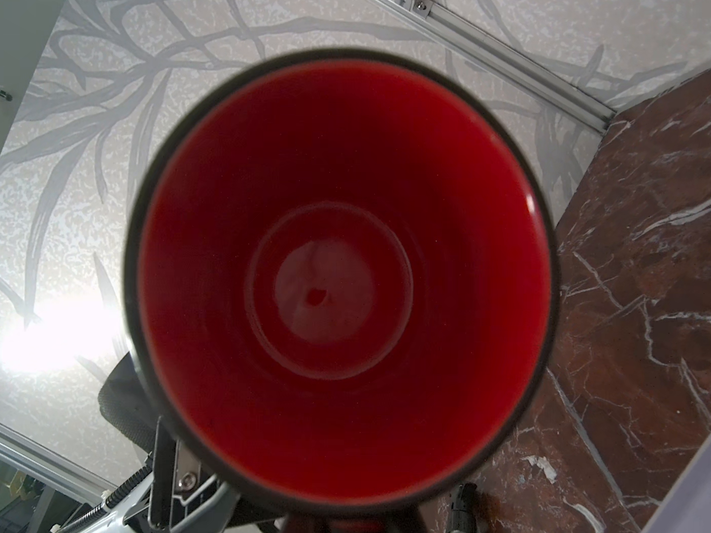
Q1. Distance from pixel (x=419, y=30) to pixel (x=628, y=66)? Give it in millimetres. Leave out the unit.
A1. 328

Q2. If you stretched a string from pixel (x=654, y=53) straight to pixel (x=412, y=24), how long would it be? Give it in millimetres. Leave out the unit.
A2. 362

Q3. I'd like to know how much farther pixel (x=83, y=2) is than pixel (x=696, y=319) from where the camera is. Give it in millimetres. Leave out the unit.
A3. 320

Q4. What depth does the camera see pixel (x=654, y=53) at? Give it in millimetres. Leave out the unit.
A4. 484

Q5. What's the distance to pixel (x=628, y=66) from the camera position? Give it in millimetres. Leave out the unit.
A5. 521

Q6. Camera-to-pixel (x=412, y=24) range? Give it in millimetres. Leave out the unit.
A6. 624

